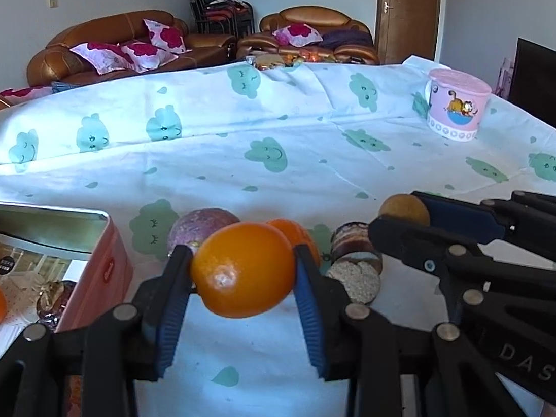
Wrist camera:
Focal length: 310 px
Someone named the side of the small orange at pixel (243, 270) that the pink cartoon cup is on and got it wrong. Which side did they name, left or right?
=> left
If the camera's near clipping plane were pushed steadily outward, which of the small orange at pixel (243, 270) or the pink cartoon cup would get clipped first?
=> the small orange
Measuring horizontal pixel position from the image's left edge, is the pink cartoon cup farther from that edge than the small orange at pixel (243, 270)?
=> yes
